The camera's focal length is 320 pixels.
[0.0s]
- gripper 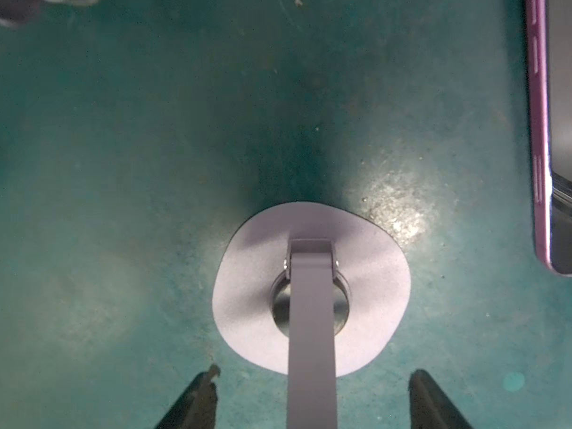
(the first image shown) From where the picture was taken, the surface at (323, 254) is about 11.9 cm away.
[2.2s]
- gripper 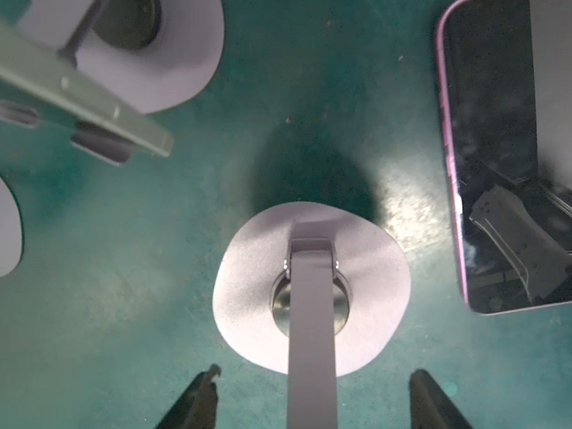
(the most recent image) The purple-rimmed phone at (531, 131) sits 13.0 cm from the camera.
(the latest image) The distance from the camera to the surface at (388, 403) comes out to 20.9 cm.
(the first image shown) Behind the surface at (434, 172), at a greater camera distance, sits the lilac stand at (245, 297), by 2.2 cm.
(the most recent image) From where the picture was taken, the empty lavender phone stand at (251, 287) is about 13.6 cm away.
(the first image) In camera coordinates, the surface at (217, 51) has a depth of 10.7 cm.
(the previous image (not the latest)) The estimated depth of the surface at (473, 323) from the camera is 13.9 cm.
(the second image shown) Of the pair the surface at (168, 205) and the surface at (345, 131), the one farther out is the surface at (168, 205).
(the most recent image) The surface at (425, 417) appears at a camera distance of 7.2 cm.
